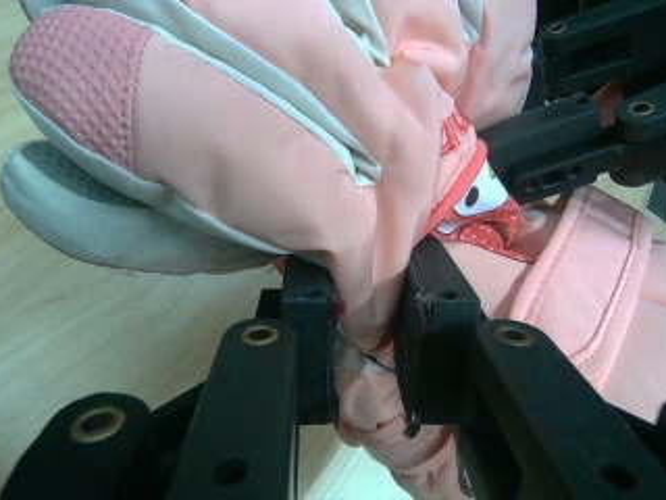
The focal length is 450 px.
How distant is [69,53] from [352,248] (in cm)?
5.3

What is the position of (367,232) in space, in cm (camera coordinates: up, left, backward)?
(0.3, -0.6, -8.1)

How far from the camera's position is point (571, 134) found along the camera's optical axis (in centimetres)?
10.2

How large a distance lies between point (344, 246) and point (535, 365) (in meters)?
0.035

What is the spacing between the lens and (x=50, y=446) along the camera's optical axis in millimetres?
52

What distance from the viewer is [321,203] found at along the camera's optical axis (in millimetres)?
76

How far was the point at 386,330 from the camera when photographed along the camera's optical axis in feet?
0.303

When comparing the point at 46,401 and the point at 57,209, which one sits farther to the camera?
the point at 46,401

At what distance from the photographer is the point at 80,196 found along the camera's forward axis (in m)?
0.075

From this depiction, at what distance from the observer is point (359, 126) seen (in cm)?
7.6

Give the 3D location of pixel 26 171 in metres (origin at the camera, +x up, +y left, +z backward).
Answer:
(0.013, 0.051, -0.073)

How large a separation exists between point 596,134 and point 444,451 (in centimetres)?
8.0

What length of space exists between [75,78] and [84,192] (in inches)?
0.77

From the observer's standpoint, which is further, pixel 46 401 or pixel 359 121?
pixel 46 401

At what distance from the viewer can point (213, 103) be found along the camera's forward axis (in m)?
0.068

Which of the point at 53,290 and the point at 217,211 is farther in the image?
the point at 53,290

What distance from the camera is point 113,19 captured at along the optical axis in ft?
0.213
